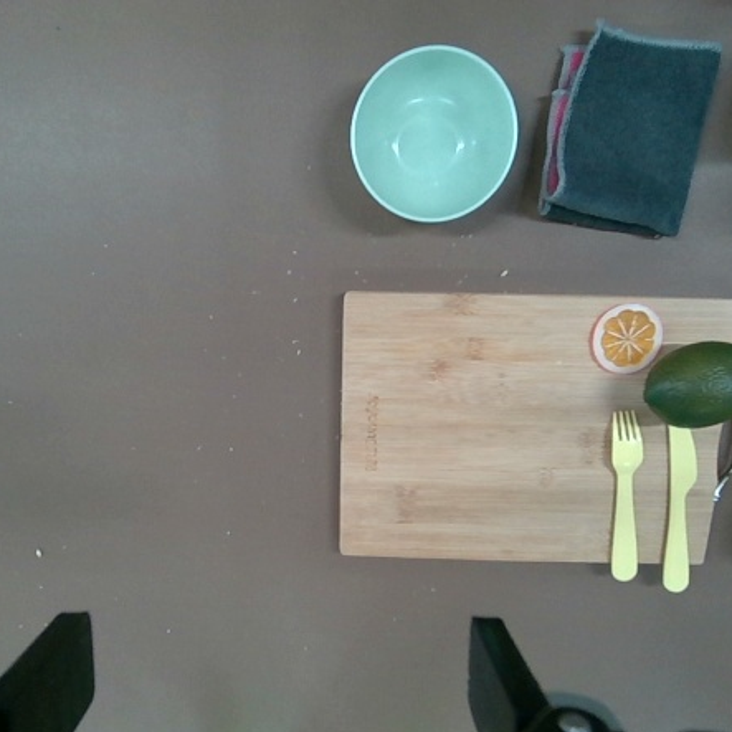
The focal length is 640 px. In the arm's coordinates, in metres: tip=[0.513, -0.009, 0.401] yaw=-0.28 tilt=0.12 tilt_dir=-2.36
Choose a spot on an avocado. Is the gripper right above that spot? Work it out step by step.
Avocado: pixel (704, 384)
Spot straight below the gripper: (338, 369)
Error right in the image: about 0.275 m
Error up in the image: about -0.001 m
Image right, in the arm's axes = (cos(yaw), sin(yaw)) = (cos(-0.28), sin(-0.28)) = (0.961, -0.276)
Image up, in the arm's axes = (-sin(yaw), cos(yaw)) = (0.276, 0.961)
Move = error right * image right + error up * image up = 0.275 * (0.961, -0.276) + (-0.001) * (0.276, 0.961) = (0.264, -0.077) m
Target = tip + move = (0.513, -0.009) + (0.264, -0.077) = (0.777, -0.086) m
Length of the move = sqrt(0.264^2 + (-0.077)^2) = 0.275 m
Lined up (within 0.02 m)? 0.275 >= 0.02, so no
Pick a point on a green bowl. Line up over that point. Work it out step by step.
Green bowl: pixel (435, 131)
Spot straight below the gripper: (338, 369)
Error right in the image: about 0.077 m
Error up in the image: about 0.188 m
Image right, in the arm's axes = (cos(yaw), sin(yaw)) = (cos(-0.28), sin(-0.28)) = (0.961, -0.276)
Image up, in the arm's axes = (-sin(yaw), cos(yaw)) = (0.276, 0.961)
Move = error right * image right + error up * image up = 0.077 * (0.961, -0.276) + 0.188 * (0.276, 0.961) = (0.126, 0.159) m
Target = tip + move = (0.513, -0.009) + (0.126, 0.159) = (0.639, 0.150) m
Length of the move = sqrt(0.126^2 + 0.159^2) = 0.203 m
Lined up to begin with (within 0.02 m)? 0.203 >= 0.02, so no
